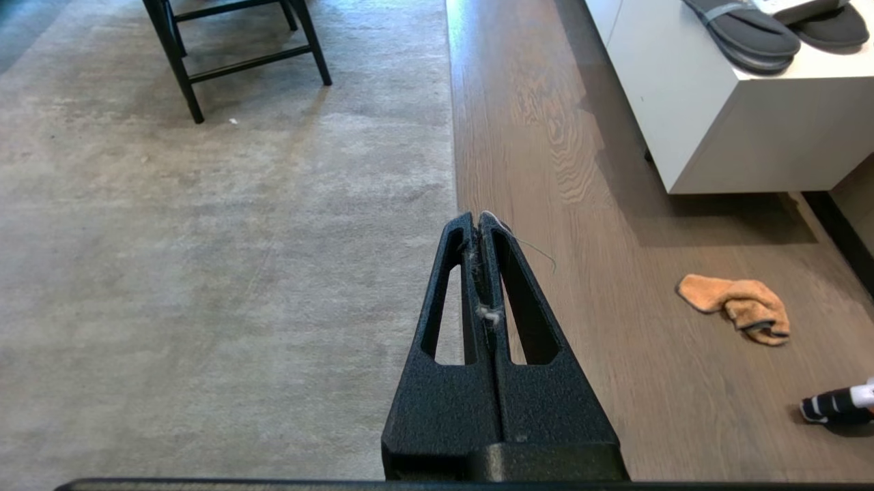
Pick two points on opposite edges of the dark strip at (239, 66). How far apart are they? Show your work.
Physical size ≈ 34.5 cm
Opposite edges: (190, 80), (310, 47)
Size in the image = √((310 − 190)² + (80 − 47)²) = 124 px
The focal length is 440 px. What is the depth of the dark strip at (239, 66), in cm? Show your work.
Depth = focal length × physical size / size in the image = 440 × 34.5 / 124 = 122.4 cm
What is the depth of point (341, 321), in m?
0.942
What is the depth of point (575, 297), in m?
0.971
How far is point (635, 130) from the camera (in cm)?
127.2
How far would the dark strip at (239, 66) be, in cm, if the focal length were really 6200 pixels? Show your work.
Depth = focal length × physical size / size in the image = 6200 × 34.5 / 124 = 1725.0 cm
